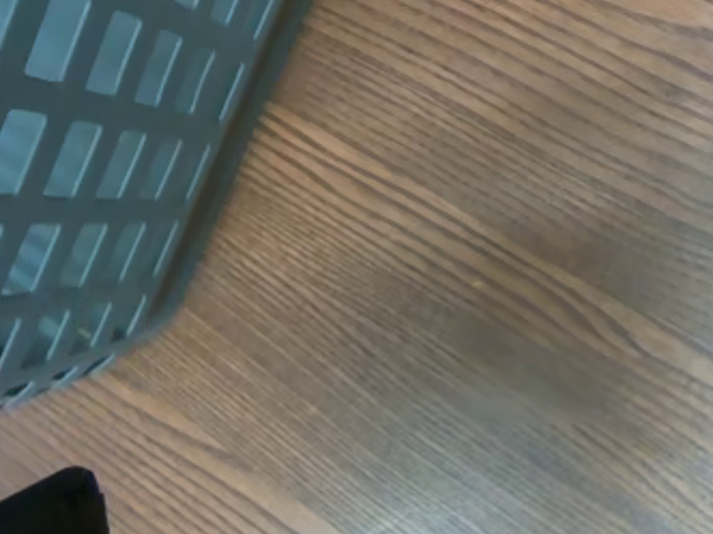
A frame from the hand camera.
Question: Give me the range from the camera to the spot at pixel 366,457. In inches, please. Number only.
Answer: 13.0

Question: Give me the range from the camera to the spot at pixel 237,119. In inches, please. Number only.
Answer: 12.8

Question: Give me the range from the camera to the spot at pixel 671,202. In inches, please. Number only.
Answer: 10.6

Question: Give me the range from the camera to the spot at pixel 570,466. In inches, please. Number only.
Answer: 11.4

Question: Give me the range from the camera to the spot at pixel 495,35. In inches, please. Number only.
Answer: 11.8

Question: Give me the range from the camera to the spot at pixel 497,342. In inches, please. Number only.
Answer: 11.9

